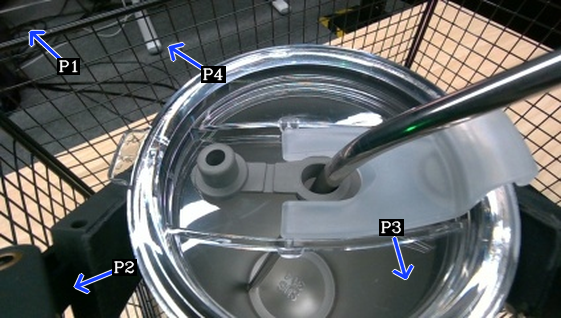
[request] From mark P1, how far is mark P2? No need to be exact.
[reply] about 7 feet
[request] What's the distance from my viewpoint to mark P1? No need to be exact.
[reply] about 5 feet
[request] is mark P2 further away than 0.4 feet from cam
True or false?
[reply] false
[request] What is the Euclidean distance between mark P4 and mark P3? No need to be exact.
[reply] about 5 feet
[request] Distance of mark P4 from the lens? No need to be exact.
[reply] about 5 feet
